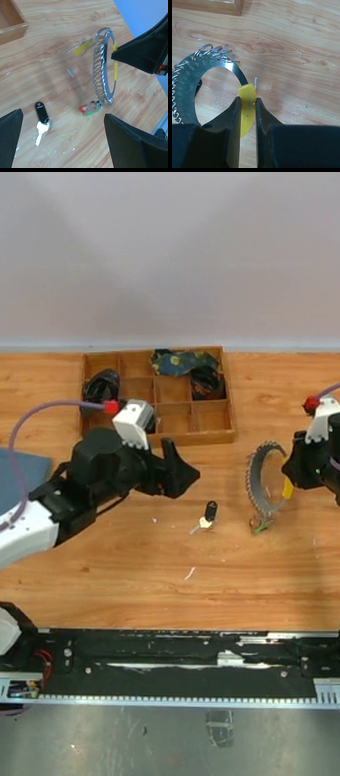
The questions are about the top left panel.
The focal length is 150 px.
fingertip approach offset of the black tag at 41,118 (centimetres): 9.0
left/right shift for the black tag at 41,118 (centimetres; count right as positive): -4.8
